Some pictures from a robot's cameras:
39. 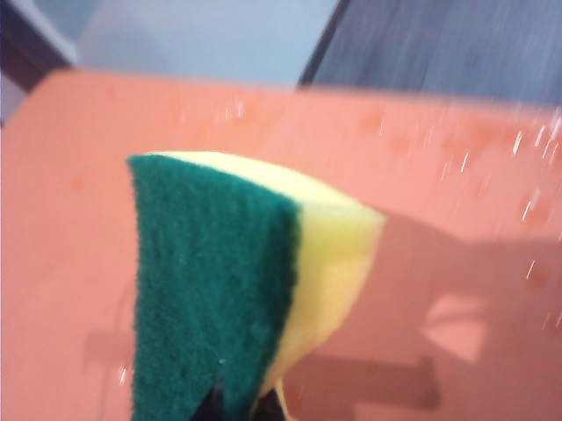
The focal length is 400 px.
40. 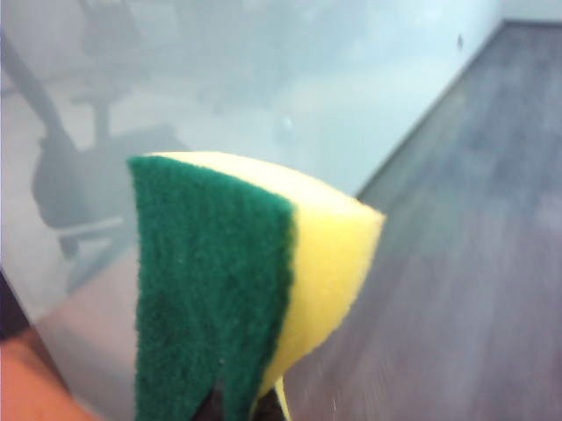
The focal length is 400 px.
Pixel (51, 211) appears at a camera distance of 0.59 meters.
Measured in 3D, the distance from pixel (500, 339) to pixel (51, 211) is 1.25 meters.
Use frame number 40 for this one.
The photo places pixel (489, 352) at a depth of 1.19 meters.
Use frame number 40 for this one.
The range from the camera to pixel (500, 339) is 1.22 meters.
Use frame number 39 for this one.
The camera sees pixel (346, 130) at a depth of 0.27 meters.
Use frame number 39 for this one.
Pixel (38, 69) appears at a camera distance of 0.52 meters.
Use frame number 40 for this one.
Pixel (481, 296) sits 1.37 meters from the camera.
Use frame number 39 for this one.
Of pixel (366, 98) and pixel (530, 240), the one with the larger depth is pixel (366, 98).
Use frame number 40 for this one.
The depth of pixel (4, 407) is 0.39 meters.
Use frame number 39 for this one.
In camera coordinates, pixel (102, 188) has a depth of 0.32 meters.
